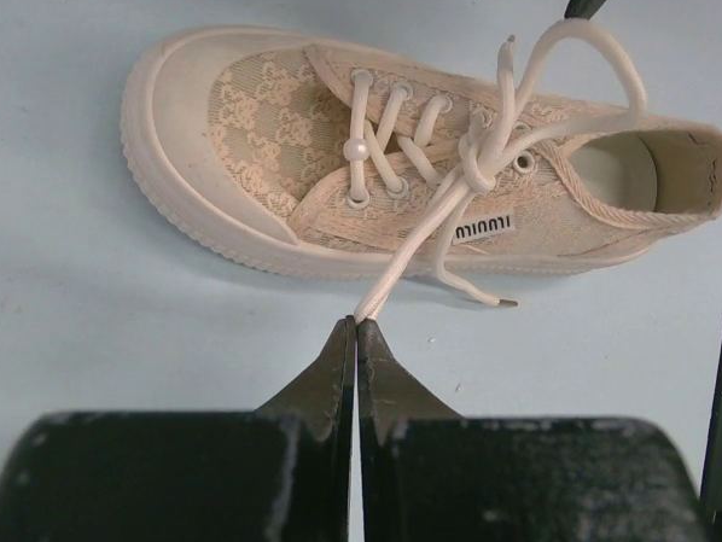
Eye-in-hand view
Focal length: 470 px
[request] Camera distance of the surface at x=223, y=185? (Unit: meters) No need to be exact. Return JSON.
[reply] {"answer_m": 0.17}
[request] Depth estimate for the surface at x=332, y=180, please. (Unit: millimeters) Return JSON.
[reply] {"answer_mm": 176}
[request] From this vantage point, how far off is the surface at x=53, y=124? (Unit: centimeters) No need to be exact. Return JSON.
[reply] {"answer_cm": 20}
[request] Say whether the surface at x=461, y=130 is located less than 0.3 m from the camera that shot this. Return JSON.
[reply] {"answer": true}
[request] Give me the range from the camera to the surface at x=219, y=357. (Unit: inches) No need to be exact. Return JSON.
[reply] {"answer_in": 8}
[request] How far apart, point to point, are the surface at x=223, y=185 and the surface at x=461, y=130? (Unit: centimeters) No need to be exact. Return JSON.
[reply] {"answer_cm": 9}
